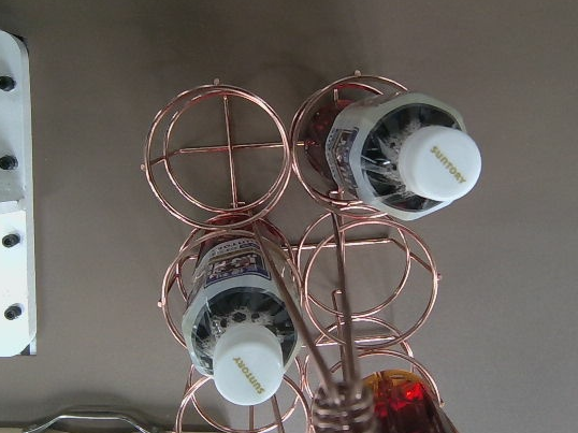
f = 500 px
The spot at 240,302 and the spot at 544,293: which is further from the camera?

the spot at 544,293

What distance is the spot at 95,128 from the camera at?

39.9 cm

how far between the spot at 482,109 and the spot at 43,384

44.0 cm

